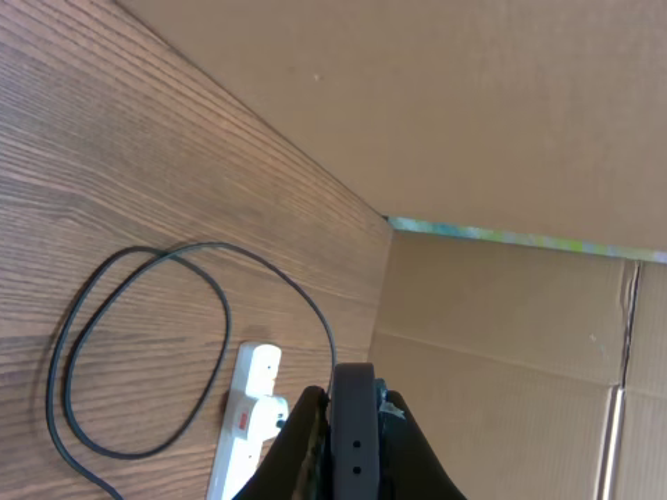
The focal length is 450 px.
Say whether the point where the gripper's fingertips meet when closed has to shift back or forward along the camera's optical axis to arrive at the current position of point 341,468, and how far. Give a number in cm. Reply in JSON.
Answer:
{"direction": "back", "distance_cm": 1.8}

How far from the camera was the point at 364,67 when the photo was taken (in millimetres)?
379

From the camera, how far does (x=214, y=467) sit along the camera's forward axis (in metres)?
0.534

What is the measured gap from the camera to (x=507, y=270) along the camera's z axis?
82.6 cm

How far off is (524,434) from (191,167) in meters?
0.677

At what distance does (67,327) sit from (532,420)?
70.8cm

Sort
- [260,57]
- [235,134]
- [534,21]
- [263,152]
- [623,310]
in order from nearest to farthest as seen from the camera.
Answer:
[534,21] → [260,57] → [235,134] → [263,152] → [623,310]

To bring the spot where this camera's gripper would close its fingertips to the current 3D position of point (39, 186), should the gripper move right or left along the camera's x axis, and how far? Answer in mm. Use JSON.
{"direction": "left", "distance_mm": 214}

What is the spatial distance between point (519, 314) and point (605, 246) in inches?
7.31

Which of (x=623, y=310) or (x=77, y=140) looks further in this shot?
(x=623, y=310)

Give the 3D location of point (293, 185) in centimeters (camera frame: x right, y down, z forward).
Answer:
(-5.2, -8.6, 60.7)

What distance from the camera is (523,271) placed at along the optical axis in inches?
32.03

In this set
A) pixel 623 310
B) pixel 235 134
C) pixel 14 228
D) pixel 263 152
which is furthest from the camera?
pixel 623 310

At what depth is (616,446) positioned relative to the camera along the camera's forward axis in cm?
68.5

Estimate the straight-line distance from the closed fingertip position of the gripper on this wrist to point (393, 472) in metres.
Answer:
0.034

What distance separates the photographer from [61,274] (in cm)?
35.5

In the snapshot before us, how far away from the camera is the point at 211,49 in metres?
0.406

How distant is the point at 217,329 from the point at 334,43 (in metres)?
0.323

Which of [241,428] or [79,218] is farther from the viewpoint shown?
[241,428]

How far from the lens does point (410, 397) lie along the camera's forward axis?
84.8cm

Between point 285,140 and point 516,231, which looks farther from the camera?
point 516,231

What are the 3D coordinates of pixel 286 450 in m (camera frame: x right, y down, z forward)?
(-0.007, 0.030, 0.067)

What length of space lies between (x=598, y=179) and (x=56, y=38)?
0.518 metres

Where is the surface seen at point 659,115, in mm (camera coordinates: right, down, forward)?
(261, -107, 342)

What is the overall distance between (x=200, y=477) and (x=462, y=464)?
47.2cm

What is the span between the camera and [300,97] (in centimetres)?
46.3

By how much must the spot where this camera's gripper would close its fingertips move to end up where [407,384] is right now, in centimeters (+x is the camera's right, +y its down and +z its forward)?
(13.8, 22.3, 76.2)
